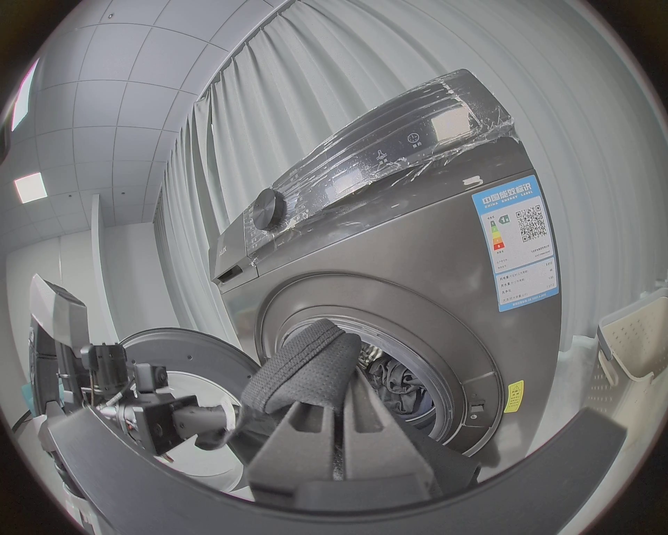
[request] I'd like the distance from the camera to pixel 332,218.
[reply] Around 20.0 centimeters.
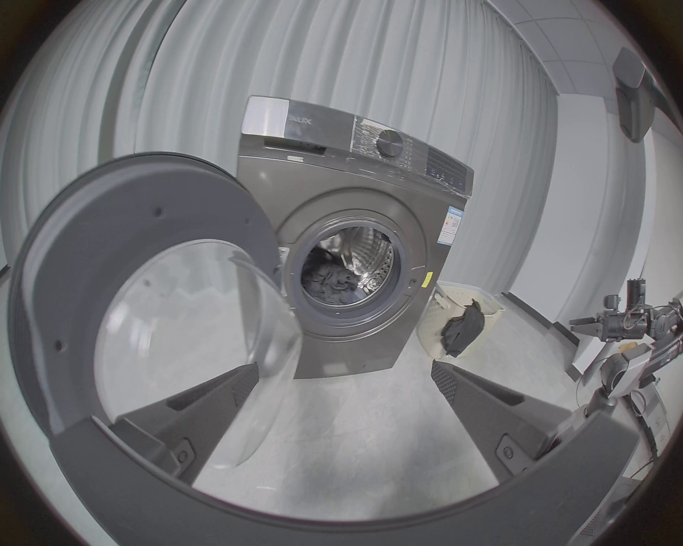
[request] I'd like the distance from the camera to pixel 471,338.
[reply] Around 71.1 centimeters.
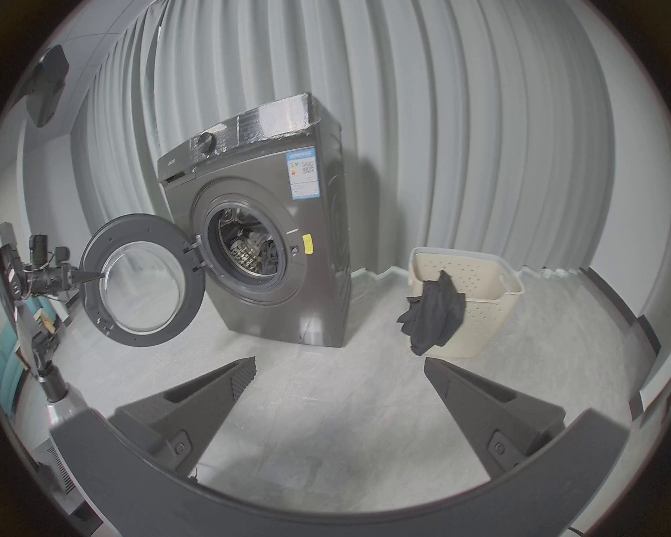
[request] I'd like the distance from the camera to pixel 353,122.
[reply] Around 77.0 centimeters.
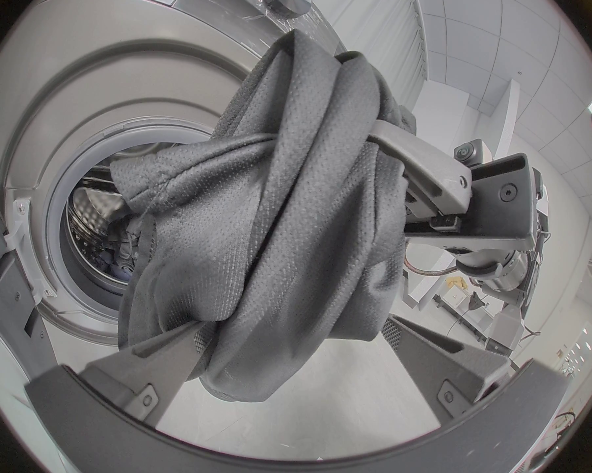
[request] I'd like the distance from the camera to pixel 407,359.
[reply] Around 6.5 centimeters.
